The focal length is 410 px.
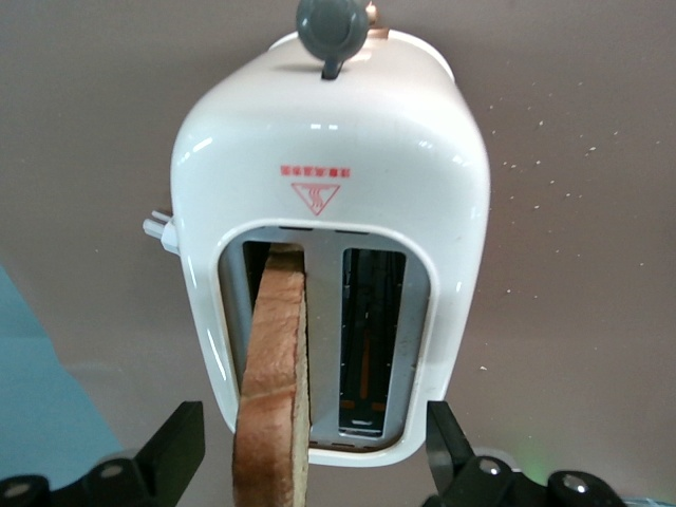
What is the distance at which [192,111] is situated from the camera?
5.77 inches

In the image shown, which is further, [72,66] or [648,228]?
[648,228]

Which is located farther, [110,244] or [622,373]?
[622,373]

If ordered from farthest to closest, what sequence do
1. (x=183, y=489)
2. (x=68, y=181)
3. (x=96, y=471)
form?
(x=68, y=181) > (x=183, y=489) > (x=96, y=471)

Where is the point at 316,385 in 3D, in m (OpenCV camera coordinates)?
(-0.013, 0.066, 0.213)

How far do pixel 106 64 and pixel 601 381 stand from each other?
0.519m

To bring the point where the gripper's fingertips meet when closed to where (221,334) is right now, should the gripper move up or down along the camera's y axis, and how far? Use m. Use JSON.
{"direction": "up", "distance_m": 0.027}

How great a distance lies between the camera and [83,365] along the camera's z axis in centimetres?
47.5

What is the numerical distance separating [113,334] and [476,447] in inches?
17.41

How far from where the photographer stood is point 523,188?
30.7 cm

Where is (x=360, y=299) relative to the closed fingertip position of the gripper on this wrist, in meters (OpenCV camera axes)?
(0.019, -0.043, 0.022)

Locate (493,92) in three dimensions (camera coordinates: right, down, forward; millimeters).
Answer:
(102, -110, 271)

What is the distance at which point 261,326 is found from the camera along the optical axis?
152mm

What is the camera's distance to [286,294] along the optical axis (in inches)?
6.46

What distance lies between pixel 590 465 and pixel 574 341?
0.223m

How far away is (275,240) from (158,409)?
17.74 inches

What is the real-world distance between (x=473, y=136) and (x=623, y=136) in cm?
20.8

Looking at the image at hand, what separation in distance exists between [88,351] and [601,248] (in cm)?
52.6

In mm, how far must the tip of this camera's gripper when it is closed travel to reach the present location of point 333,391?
51

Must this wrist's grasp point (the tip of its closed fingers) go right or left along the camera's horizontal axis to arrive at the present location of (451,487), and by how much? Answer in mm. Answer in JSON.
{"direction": "right", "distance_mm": 37}

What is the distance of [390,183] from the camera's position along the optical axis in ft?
0.460

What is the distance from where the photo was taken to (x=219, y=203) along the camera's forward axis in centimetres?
15.1

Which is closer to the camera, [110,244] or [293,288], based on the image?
[293,288]

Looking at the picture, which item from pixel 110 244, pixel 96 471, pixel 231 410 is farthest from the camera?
pixel 110 244

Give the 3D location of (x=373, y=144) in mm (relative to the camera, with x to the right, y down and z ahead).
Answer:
(10, -37, 134)

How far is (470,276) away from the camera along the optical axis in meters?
0.163

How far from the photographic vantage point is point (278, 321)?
154 mm
